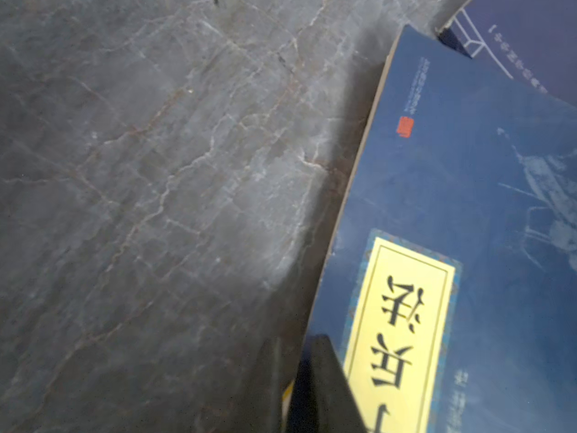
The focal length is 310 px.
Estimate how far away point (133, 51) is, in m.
0.12
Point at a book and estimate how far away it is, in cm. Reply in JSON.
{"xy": [509, 281], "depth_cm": 11.0}
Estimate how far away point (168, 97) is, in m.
0.12
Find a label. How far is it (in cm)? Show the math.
Location: (396, 332)
Opposite edges: (349, 341), (438, 359)
Size in pixels = sqrt((438 - 349)**2 + (359 - 341)**2) = 91 px
Actual size ~ 3.0 cm
Distance from the camera = focal length * actual size / size in pixels = 310 * 3.0 / 91 = 10.2 cm
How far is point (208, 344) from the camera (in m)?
0.11
